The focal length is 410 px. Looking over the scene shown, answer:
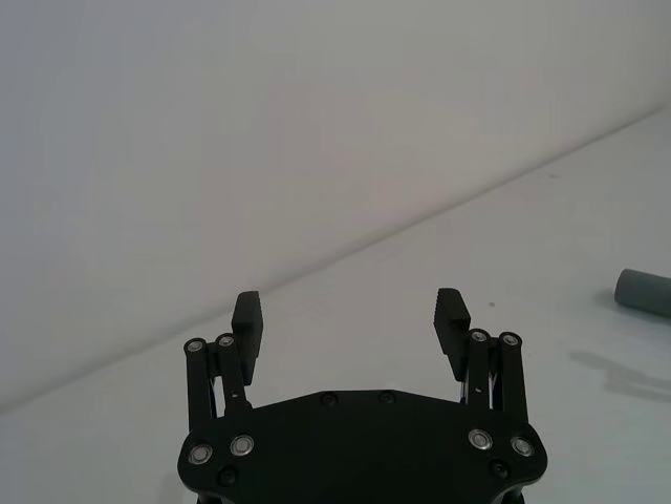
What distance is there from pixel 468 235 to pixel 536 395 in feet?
0.687

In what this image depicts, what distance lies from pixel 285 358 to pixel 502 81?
16.43 inches

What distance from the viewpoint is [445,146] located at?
487mm

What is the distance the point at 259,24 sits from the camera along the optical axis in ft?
1.041

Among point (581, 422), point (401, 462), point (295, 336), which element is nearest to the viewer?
point (401, 462)

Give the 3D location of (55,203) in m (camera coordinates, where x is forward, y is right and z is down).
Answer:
(0.285, -0.195, -0.035)

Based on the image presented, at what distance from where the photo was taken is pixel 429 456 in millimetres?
88

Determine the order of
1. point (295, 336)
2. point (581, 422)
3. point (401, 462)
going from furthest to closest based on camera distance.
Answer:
1. point (295, 336)
2. point (581, 422)
3. point (401, 462)

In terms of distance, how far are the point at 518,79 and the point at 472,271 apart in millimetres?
282

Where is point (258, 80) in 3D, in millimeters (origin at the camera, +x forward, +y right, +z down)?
(334, -62, -141)

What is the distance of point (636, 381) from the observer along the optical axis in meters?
0.266

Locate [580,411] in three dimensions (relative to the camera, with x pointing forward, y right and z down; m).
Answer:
(0.252, 0.152, 0.097)

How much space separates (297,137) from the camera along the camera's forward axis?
14.72 inches

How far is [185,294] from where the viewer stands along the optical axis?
0.371m

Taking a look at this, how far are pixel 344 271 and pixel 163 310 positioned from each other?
0.562 ft

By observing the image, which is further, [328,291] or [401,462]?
[328,291]

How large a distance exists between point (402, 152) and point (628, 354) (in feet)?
0.917

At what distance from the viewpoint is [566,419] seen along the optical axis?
248 mm

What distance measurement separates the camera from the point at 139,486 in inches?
9.45

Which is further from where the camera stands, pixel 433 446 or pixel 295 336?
pixel 295 336

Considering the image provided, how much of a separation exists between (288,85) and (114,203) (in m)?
0.170

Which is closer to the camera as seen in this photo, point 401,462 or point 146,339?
point 401,462

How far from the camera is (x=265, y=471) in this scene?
8.6 centimetres
